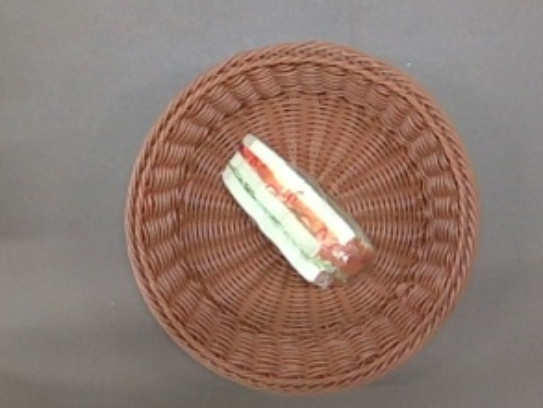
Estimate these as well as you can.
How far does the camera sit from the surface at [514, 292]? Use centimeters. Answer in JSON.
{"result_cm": 62.8}

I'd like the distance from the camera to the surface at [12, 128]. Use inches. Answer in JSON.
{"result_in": 24.4}

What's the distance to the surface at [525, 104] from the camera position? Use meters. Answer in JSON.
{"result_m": 0.612}

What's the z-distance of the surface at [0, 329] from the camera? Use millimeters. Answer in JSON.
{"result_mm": 637}

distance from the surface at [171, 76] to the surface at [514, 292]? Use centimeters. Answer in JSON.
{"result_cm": 35.2}

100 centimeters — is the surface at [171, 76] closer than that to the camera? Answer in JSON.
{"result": true}

